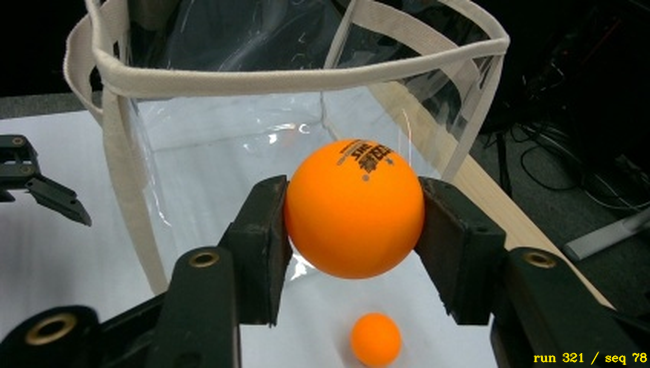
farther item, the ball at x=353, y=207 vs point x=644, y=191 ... point x=644, y=191
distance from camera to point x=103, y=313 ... 26.0 centimetres
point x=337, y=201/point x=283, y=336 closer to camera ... point x=337, y=201
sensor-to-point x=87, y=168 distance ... 34.0 centimetres
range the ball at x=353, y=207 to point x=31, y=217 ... 35.4 centimetres
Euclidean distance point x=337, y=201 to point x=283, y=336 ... 24.2 centimetres
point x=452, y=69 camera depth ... 30.3 centimetres
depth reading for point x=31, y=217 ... 29.7 centimetres
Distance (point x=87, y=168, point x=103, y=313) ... 15.8 centimetres
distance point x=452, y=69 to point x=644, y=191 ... 175.4 centimetres
